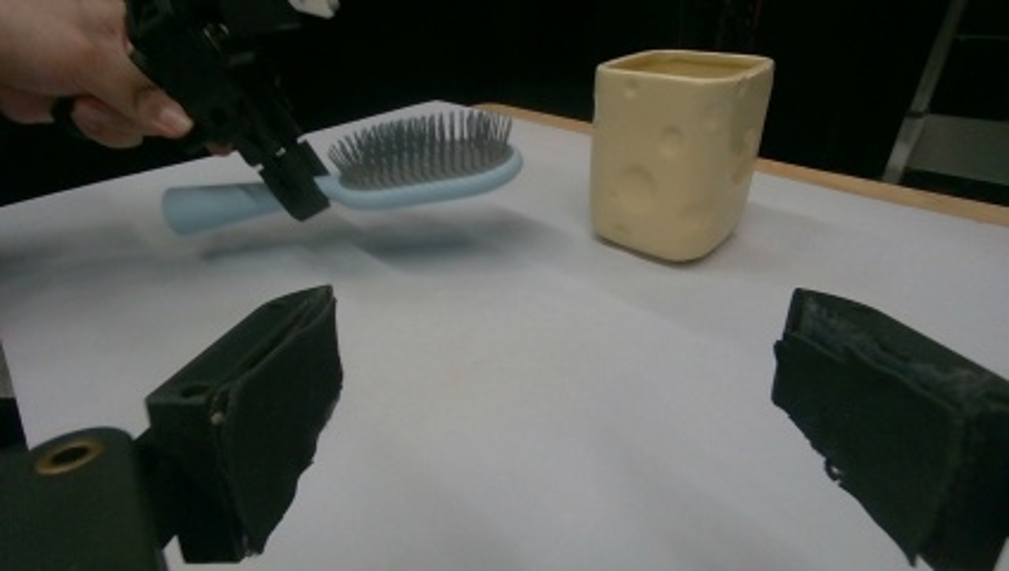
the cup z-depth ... 10.6in.
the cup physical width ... 3.9in.
